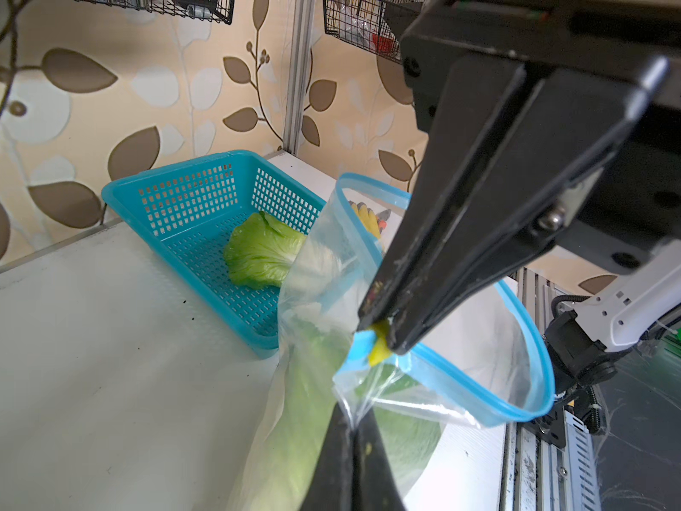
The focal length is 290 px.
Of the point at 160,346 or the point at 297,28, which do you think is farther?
the point at 297,28

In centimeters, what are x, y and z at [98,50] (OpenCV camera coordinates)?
(-33.9, -27.0, 41.5)

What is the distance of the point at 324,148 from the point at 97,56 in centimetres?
53.2

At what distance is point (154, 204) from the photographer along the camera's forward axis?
0.480 metres

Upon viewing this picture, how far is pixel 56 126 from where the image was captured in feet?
1.368

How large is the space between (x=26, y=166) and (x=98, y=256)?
0.453 ft

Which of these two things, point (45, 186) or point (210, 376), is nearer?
point (210, 376)

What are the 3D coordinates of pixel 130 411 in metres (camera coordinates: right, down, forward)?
(-0.238, 0.166, 0.336)

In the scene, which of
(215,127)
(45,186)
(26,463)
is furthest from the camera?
(215,127)

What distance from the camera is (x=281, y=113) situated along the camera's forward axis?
812 mm

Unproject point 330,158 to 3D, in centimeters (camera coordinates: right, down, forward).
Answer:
(-2.9, -27.4, 86.3)

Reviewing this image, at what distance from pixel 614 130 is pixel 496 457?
1.511ft

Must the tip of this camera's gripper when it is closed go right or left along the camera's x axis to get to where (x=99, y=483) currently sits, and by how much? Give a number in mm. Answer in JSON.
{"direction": "left", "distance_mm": 240}

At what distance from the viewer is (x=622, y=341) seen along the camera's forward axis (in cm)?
34.6

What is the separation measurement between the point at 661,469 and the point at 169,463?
68.8 cm

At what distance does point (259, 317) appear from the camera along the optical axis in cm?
44.8

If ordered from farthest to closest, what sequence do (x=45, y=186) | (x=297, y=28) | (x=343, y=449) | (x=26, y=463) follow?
(x=297, y=28) > (x=45, y=186) > (x=26, y=463) > (x=343, y=449)

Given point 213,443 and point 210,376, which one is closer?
point 213,443

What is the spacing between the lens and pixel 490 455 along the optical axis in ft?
1.253

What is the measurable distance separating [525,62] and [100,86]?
0.576 metres

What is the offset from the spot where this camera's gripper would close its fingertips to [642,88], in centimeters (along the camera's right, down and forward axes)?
(5.8, -8.3, -3.9)

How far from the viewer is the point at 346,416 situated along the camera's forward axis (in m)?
0.083

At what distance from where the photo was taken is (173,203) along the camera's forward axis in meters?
0.503

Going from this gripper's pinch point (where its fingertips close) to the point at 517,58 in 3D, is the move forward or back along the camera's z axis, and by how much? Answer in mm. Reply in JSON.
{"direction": "back", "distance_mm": 25}

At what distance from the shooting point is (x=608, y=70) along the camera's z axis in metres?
0.059

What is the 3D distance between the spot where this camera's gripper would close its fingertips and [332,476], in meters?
0.032

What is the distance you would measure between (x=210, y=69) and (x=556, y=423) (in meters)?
0.843
